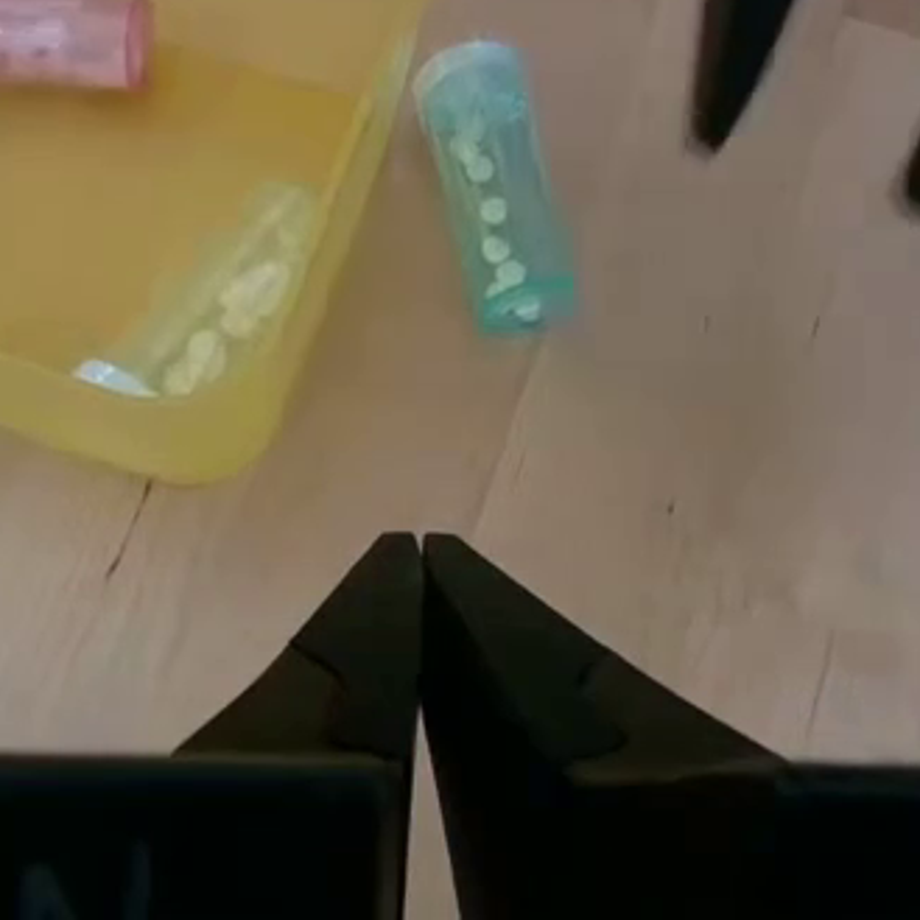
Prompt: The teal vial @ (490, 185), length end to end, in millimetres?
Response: 71

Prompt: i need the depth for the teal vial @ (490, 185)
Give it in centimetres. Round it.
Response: 21

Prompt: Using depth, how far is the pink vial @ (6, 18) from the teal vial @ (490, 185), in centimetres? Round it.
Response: 12

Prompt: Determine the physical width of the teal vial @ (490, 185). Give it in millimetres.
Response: 24

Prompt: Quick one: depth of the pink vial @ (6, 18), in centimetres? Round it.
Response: 21

